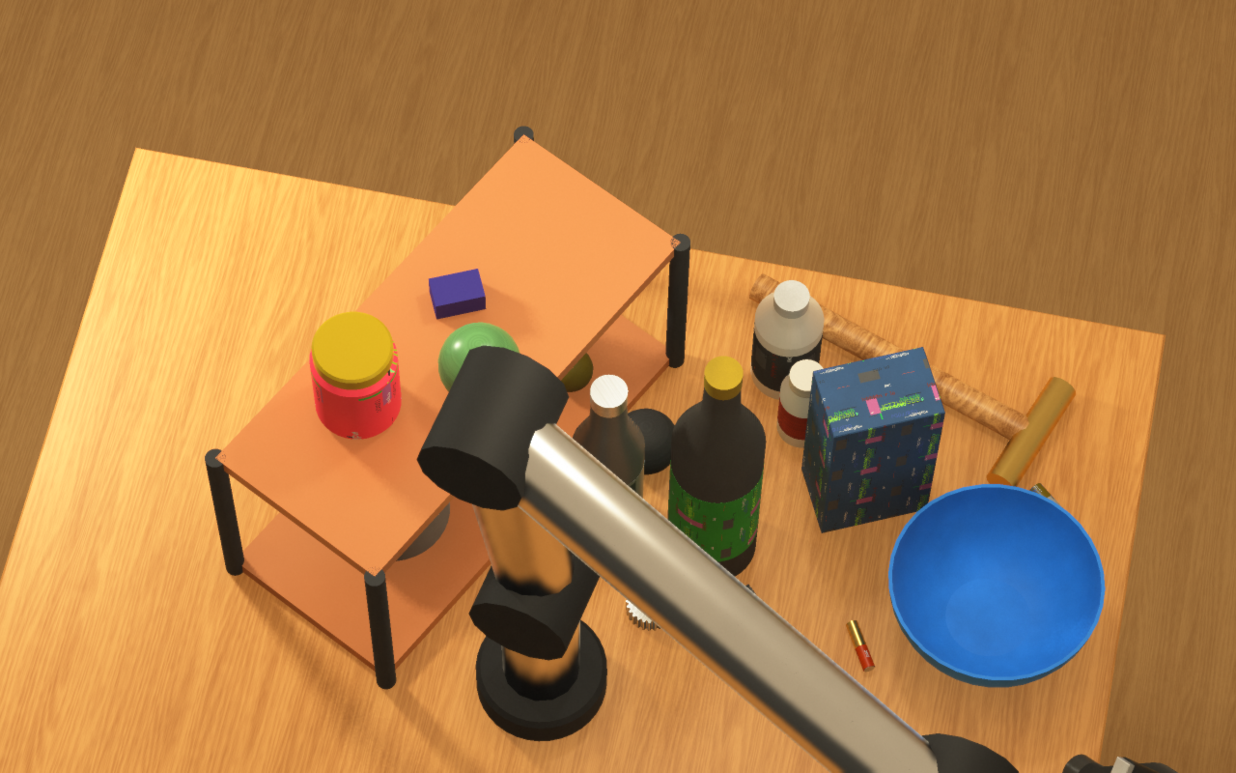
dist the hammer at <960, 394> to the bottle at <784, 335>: 0.17 m
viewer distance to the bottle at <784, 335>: 3.12 m
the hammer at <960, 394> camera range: 3.19 m
